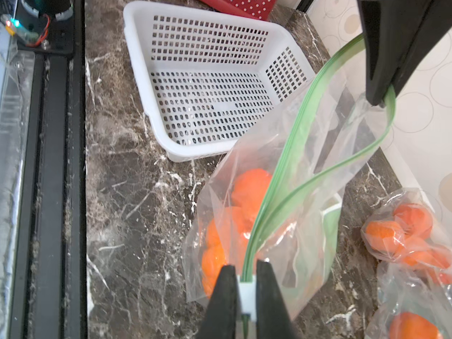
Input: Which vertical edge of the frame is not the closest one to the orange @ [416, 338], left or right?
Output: left
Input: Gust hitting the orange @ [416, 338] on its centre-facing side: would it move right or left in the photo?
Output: right
